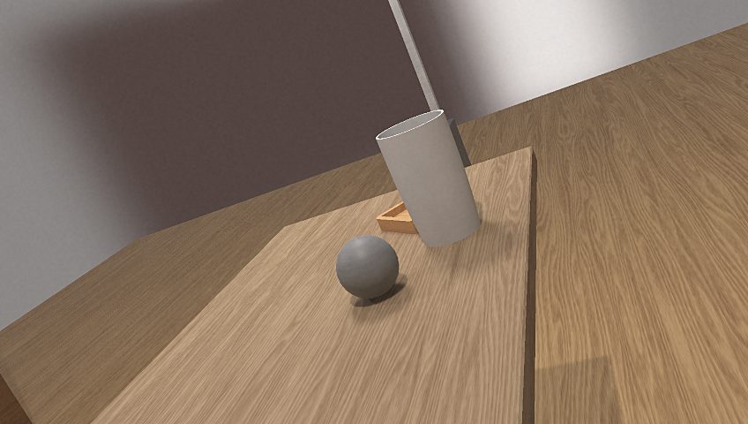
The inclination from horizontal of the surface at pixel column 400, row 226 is 90 deg.
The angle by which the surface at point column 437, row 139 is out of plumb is 0 deg.
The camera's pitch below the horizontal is 15 deg.
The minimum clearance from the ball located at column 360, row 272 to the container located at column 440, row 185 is 2.8 inches.
